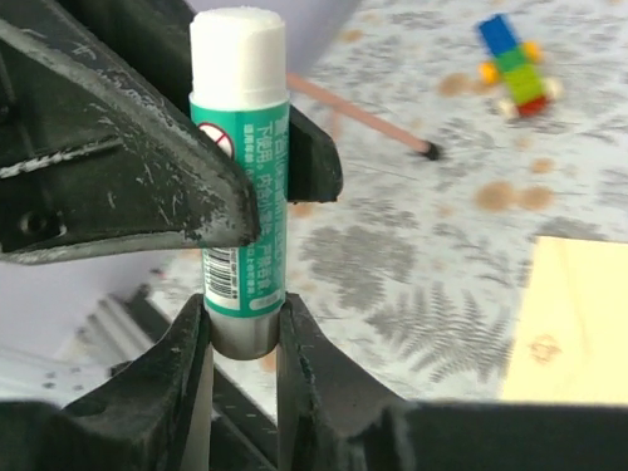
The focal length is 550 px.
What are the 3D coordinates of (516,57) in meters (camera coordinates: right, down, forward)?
(0.217, -0.193, 0.617)

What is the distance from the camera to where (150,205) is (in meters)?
0.11

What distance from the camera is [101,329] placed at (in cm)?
82.8

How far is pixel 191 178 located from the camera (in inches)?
3.88

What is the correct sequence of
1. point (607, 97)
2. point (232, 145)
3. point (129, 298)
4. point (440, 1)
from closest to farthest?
point (232, 145), point (607, 97), point (440, 1), point (129, 298)

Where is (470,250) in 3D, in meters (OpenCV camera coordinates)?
(0.160, 0.016, 0.588)

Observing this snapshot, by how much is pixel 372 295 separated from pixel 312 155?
51.9 cm

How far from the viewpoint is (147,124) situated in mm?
101

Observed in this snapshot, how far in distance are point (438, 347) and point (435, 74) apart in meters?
0.37

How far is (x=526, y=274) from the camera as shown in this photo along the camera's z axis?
54.8 centimetres

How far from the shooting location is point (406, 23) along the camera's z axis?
2.664 feet

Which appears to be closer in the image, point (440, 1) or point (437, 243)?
point (437, 243)

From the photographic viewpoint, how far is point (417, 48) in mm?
774

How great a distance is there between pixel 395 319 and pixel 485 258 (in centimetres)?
11.1

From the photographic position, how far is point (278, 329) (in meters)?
0.13

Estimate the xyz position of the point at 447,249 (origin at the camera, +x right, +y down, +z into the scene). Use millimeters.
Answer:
(141, 15, 602)

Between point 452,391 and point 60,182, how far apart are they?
0.47 metres

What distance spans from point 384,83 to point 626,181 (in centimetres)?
33.9

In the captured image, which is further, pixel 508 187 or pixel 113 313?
pixel 113 313

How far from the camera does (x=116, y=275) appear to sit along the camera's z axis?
864mm

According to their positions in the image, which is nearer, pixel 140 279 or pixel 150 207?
pixel 150 207

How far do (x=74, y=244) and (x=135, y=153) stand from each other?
0.116 feet

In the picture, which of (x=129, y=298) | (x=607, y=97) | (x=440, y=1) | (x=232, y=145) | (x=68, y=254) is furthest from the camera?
(x=129, y=298)
